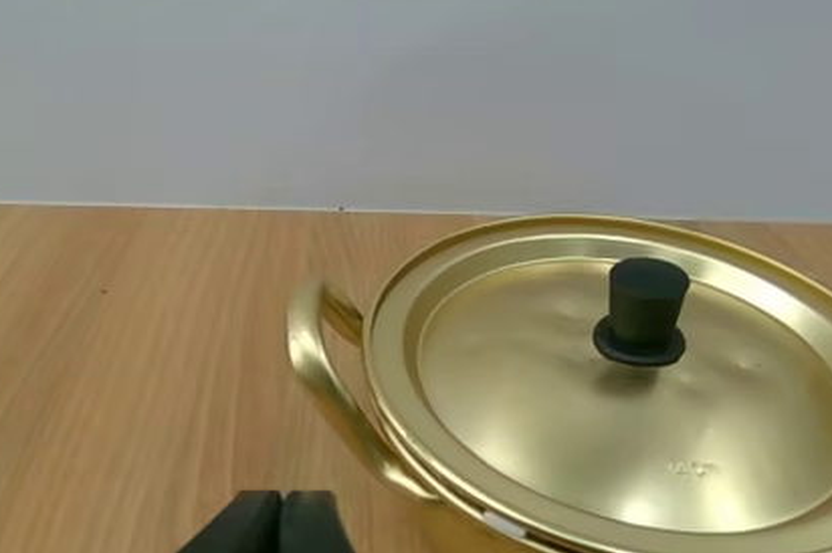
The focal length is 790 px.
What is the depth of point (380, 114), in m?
0.441
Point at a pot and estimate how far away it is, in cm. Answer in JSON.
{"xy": [643, 430], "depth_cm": 21.7}
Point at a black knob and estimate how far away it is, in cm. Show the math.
Position in the image: (637, 334)
Endpoints: (637, 363), (646, 259)
Apparent span = √((646 − 637)² + (363 − 259)²) = 104 px
True span ≈ 3.2 cm
Distance from the camera = focal length × true span / apparent span = 790 × 3.2 / 104 = 24.3 cm
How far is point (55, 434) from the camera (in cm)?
31.1
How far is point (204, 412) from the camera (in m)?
0.325
